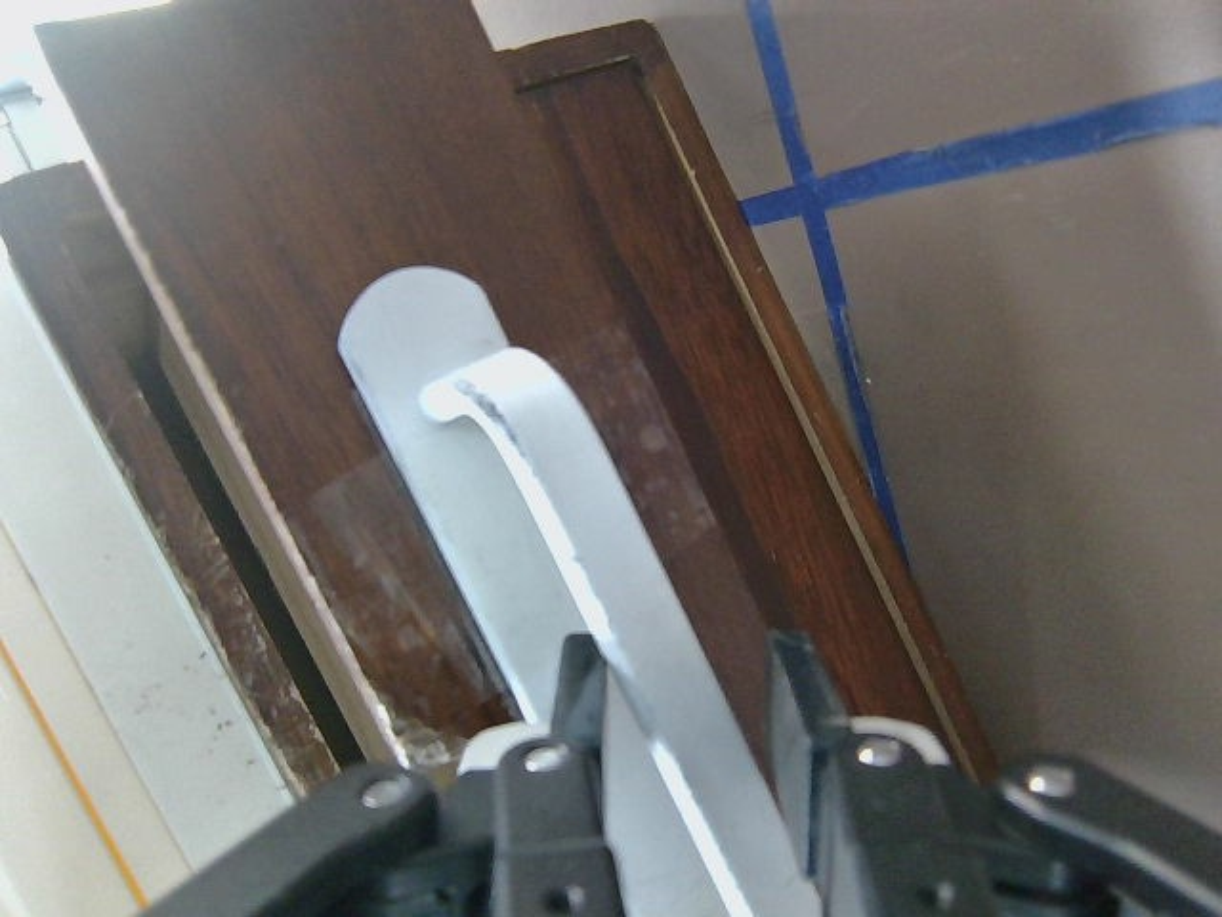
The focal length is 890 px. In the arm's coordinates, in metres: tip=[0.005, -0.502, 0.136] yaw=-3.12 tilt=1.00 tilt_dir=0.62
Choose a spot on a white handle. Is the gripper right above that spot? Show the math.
White handle: pixel (554, 495)
Where the gripper would land: (1125, 381)
Error right in the image ≈ -0.016 m
Error up in the image ≈ 0.039 m (as if seen from straight overhead; perspective puts the point's pixel below the landing spot)
Image right, in the arm's axes = (cos(yaw), sin(yaw)) = (cos(-3.12), sin(-3.12)) = (-1.000, -0.022)
Image up, in the arm's axes = (-sin(yaw), cos(yaw)) = (0.022, -1.000)
Move = error right * image right + error up * image up = -0.016 * (-1.000, -0.022) + 0.039 * (0.022, -1.000) = (0.017, -0.039) m
Goal = tip + move = (0.005, -0.502) + (0.017, -0.039) = (0.022, -0.541) m
Length of the move = sqrt(0.017^2 + (-0.039)^2) = 0.043 m
Lined up (within 0.02 m)? 0.043 >= 0.02, so no
